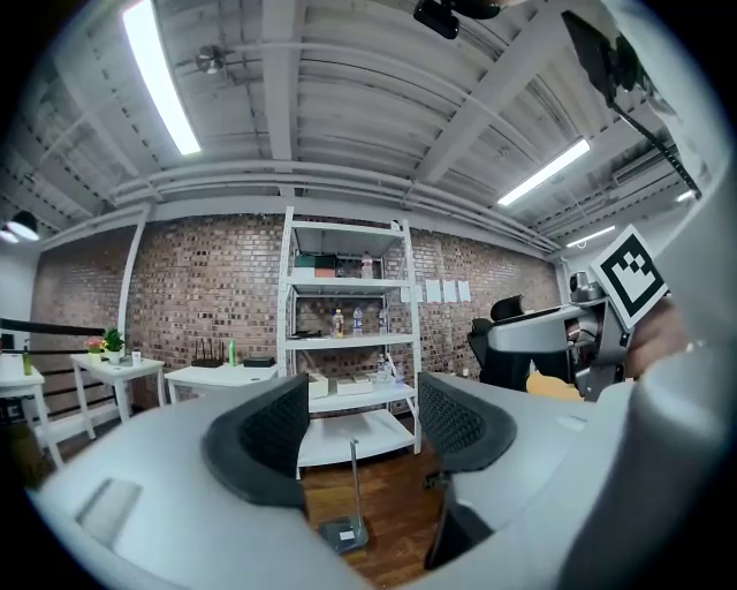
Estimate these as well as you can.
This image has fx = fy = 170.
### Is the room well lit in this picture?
Yes, the room is brightly lit, with long lights on the ceiling.

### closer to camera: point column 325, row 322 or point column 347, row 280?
Point column 347, row 280

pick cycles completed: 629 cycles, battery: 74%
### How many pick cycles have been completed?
629 pick cycles have been completed.

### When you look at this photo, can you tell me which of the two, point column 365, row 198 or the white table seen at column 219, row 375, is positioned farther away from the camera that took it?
Point column 365, row 198

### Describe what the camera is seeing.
A wide fisheye view shows a room with a patterned brick wall, a wooden floor and a white ceiling with exposed beams and pipes. A tall white shelf holding bottles and boxes stands in the middle, with white tables to its left. Two dark gripper fingers reach in from the bottom, and robotic-looking equipment is on the right.

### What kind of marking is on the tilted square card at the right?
A black-and-white blocky marker pattern

